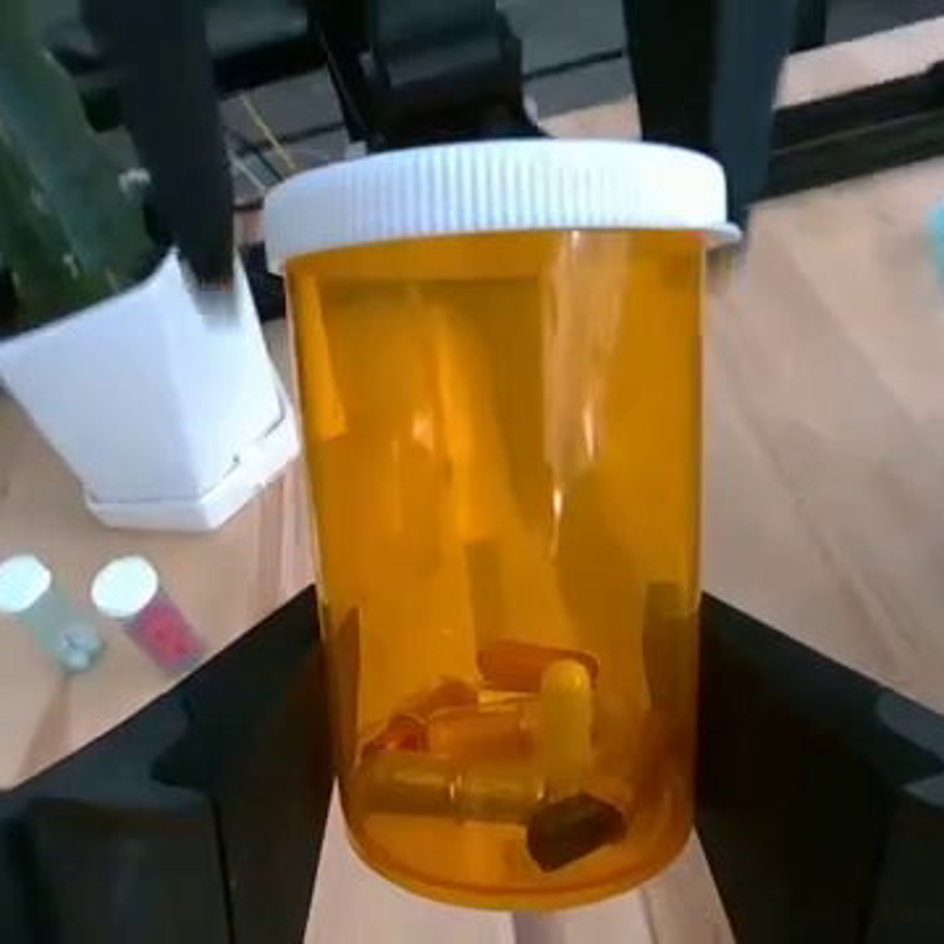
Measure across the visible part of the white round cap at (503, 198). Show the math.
True size ≈ 4.4 cm
Endpoints: (264, 214), (725, 184)
Size in the image = √((725 − 264)² + (214 − 184)²) = 462 px
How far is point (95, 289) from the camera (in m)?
0.379
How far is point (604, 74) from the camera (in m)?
2.582
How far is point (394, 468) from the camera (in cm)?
7.8
